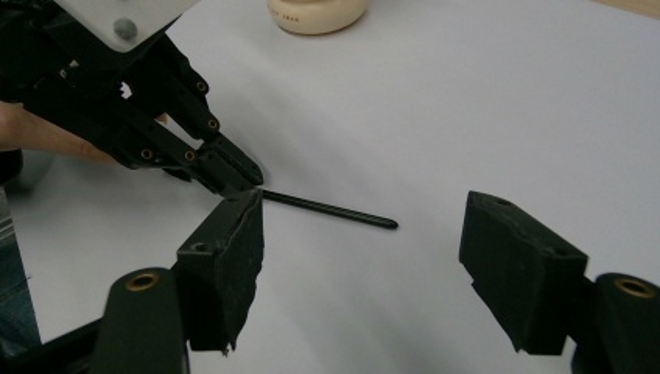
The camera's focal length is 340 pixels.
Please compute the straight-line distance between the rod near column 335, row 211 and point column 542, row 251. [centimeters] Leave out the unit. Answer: 14.4
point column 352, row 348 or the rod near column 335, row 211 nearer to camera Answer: point column 352, row 348
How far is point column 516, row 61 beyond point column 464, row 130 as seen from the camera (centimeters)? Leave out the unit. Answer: 4.0
